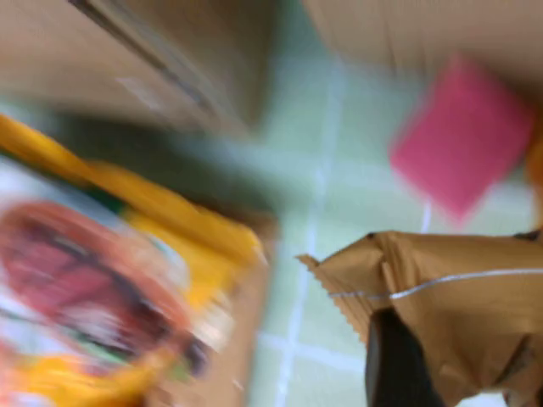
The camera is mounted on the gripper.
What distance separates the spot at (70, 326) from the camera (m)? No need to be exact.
0.20 metres
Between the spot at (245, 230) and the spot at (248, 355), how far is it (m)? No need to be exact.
0.06 metres
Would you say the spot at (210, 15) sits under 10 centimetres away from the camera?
No
